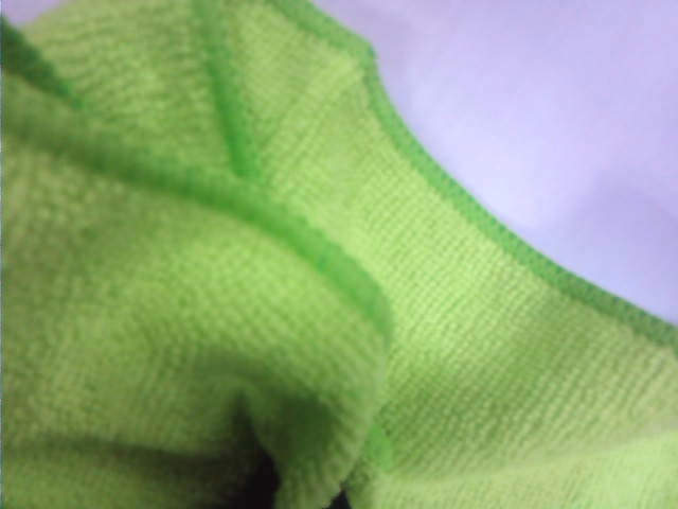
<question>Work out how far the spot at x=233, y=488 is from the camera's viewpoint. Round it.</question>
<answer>About 10 cm</answer>
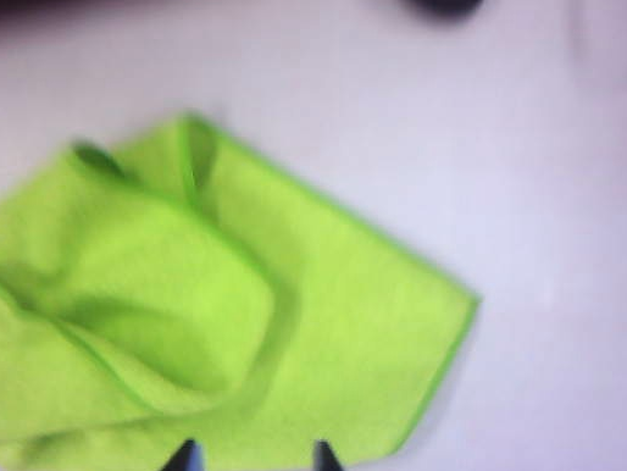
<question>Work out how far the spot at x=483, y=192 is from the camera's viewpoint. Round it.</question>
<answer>About 30 cm</answer>
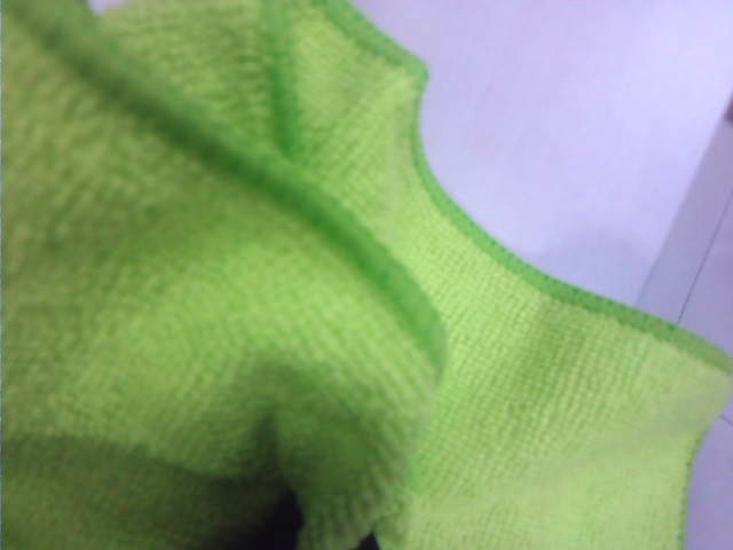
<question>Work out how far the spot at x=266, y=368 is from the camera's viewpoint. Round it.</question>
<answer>About 9 cm</answer>
